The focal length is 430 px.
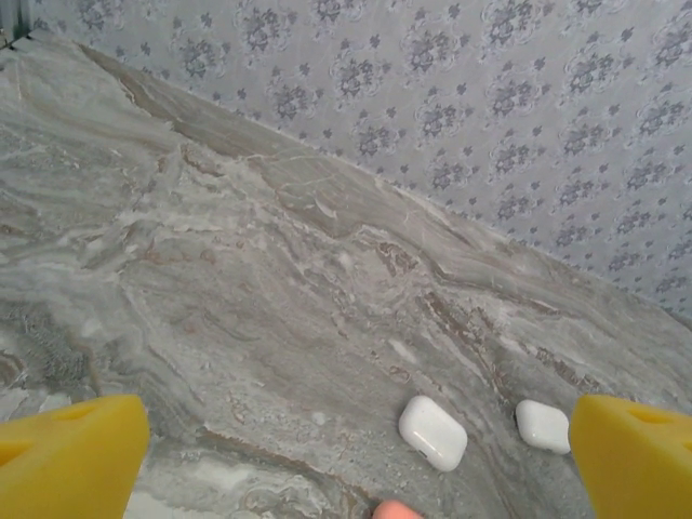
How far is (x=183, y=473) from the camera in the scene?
267 mm

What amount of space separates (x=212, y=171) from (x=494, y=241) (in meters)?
0.39

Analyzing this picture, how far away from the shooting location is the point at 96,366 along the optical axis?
281 millimetres

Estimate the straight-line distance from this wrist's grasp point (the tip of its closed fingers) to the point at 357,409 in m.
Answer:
0.27

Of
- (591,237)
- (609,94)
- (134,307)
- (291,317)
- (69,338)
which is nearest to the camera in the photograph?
(69,338)

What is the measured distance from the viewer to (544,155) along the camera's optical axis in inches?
21.94

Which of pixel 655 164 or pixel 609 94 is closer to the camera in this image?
pixel 609 94

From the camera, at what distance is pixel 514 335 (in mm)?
499

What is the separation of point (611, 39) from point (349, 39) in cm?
28.3

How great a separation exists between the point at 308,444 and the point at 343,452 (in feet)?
0.09

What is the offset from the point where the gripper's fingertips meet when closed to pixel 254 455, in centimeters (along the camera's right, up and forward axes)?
(-6.8, -10.0, 19.9)

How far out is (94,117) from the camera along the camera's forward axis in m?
0.41

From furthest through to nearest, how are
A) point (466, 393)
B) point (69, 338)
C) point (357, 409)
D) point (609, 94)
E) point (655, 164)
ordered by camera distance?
point (655, 164), point (609, 94), point (466, 393), point (357, 409), point (69, 338)

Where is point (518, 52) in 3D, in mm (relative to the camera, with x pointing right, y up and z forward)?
(186, 231, 467)

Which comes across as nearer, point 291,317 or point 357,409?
point 357,409

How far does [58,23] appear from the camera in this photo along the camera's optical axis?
475 mm

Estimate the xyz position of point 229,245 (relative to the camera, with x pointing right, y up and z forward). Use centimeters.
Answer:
(-11.2, 1.3, 39.2)

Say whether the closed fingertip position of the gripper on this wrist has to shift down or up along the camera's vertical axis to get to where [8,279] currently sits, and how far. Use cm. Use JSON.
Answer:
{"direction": "up", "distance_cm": 2.2}

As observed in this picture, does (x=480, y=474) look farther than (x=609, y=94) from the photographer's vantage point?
No

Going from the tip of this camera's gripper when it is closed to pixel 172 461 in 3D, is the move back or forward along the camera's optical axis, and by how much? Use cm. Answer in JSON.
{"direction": "forward", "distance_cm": 17.5}

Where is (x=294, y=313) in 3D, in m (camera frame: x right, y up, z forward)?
(-0.050, -0.047, 0.379)

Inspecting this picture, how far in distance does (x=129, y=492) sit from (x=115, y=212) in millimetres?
323

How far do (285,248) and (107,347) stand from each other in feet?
0.60

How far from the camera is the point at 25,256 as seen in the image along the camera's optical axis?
30.3 cm

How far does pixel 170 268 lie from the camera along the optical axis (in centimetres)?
35.0

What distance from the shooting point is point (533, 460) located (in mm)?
399

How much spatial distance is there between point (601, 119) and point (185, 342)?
0.53 m
